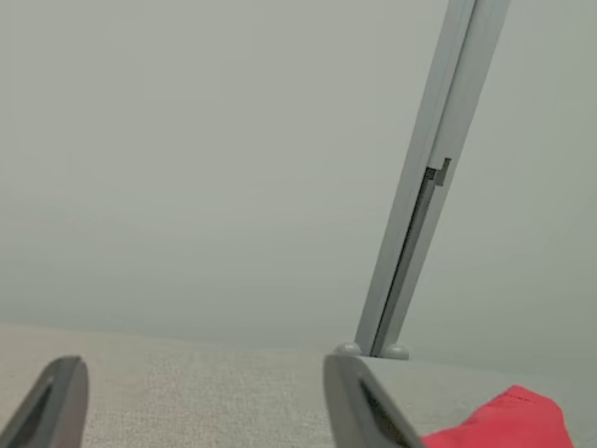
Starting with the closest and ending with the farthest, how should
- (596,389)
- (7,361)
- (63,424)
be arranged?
(63,424) → (7,361) → (596,389)

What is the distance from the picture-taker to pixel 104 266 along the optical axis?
2.356ft

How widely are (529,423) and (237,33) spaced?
49.2 centimetres

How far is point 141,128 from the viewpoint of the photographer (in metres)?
0.68

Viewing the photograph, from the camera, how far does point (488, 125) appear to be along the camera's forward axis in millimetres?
769

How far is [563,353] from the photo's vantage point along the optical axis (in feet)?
2.92

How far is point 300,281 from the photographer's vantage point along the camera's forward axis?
0.78 m

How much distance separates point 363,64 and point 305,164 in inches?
4.87

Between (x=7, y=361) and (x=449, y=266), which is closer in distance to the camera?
(x=7, y=361)

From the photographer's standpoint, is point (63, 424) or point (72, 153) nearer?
point (63, 424)

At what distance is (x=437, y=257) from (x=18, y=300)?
21.39 inches

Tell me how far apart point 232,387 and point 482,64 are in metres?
0.51

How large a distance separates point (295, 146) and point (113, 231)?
238 mm

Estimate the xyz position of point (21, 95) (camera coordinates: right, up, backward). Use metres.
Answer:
(-0.301, 0.141, -0.644)

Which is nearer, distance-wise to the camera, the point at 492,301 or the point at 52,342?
the point at 52,342

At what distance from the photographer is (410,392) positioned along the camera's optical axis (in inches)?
18.22

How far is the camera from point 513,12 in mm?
733

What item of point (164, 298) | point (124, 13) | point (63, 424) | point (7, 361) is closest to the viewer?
point (63, 424)

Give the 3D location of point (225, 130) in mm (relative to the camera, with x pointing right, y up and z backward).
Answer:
(-86, 105, -704)

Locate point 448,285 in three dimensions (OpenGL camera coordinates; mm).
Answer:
(199, -85, -831)

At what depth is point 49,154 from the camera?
0.67 metres

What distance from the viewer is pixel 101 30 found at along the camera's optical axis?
25.43 inches

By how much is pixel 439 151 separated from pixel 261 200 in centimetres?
22.4
